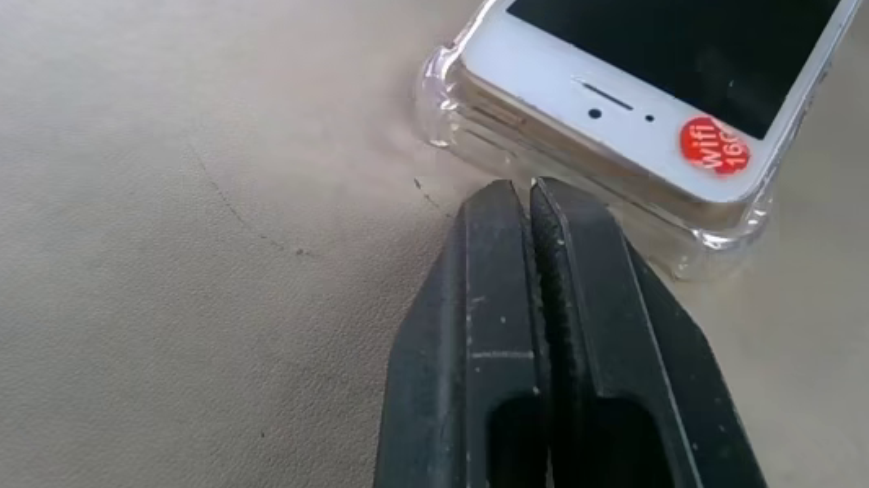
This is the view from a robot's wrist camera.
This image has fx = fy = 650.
(1) will need to grip the red round sticker, how wide is it
Roughly is fine.
Solution: Approx. 1 cm.
